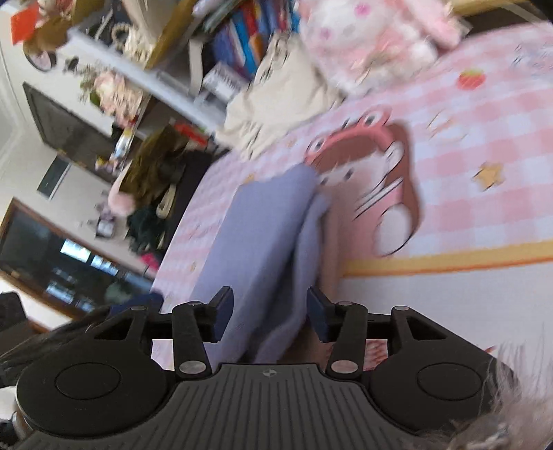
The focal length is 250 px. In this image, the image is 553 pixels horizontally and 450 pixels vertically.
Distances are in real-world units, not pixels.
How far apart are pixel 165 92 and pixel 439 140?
0.610 meters

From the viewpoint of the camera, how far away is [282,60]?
0.382 m

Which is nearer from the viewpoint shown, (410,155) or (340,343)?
(340,343)

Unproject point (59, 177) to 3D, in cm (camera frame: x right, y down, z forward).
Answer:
(-209.1, -53.7, 194.4)

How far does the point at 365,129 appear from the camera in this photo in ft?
0.890

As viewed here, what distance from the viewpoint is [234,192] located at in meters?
0.469

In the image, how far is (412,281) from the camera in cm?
15.5

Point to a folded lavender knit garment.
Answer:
[263, 239]

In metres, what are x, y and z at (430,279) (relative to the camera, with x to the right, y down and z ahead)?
(0.109, 0.032, 0.145)

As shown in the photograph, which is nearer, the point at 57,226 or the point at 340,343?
the point at 340,343

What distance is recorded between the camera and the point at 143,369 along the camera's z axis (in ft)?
0.169

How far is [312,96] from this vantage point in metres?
0.369

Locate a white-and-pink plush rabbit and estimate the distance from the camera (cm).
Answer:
(366, 42), 23.0 cm

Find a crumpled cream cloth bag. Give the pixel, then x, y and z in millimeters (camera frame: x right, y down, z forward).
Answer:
(277, 100), at (18, -231, 421)

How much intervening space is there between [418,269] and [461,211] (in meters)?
0.054

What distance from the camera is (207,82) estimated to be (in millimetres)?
488

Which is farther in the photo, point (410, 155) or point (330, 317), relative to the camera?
point (410, 155)

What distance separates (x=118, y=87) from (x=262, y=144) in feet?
1.549

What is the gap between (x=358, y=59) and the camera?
0.844 feet

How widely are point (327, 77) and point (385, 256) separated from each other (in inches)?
10.61
